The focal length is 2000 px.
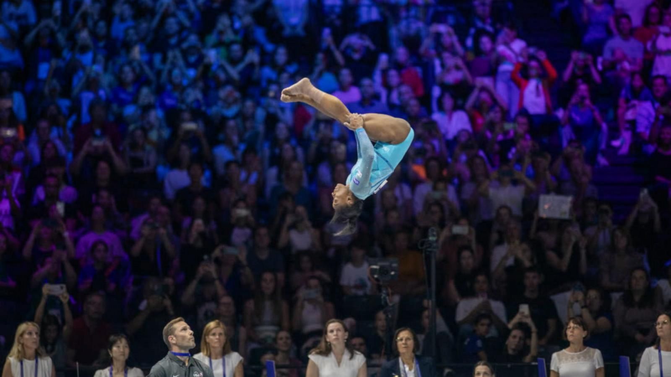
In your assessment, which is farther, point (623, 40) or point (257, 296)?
point (623, 40)

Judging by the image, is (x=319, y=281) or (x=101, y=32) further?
(x=101, y=32)

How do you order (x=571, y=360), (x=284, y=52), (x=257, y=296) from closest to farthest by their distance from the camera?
1. (x=571, y=360)
2. (x=257, y=296)
3. (x=284, y=52)

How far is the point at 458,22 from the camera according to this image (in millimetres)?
28547

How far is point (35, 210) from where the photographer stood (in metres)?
21.8

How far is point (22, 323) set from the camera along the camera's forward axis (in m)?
17.7

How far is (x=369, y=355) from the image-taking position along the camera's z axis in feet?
63.9

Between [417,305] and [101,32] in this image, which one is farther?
[101,32]

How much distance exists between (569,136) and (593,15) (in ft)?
11.3

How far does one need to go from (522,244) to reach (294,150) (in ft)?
12.3

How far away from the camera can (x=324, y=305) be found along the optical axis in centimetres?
2023

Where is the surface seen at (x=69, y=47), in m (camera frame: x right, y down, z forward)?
(-3.51, -1.86, 26.48)

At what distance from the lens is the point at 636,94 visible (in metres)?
25.5

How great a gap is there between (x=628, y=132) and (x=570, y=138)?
0.87m

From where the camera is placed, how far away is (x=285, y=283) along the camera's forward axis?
2123 centimetres

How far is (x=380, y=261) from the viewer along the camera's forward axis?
18.2 m

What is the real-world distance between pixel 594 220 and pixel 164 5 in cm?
789

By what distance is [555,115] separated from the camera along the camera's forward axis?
2552cm

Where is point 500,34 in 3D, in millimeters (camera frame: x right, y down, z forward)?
(2277, -2138, 27734)

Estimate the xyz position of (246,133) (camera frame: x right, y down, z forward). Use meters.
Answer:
(-1.09, -0.68, 24.55)

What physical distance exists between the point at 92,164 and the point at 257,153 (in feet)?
7.41

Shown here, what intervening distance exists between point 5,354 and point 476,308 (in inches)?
183

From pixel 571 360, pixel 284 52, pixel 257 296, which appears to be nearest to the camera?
pixel 571 360
